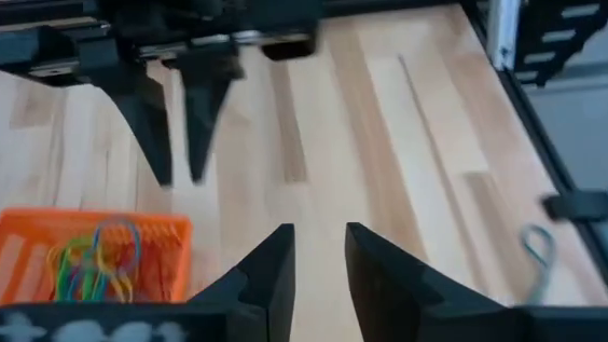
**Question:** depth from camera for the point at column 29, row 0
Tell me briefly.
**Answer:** Maybe 43 centimeters.

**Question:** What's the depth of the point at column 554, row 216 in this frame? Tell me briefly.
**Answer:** Around 32 centimeters.

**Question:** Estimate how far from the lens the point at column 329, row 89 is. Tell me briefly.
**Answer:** It's about 39 centimeters away.

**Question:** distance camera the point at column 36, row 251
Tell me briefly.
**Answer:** Roughly 28 centimeters from the viewpoint.

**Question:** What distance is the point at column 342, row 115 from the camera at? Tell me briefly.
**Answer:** Maybe 37 centimeters.

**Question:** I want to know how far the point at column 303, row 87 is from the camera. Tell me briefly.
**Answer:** The camera is 39 centimeters from the point at column 303, row 87.

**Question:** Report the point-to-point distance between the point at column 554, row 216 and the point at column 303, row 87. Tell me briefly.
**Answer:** roughly 27 centimeters

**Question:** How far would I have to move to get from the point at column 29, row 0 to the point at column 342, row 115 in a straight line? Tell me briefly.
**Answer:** It comes to 42 centimeters.

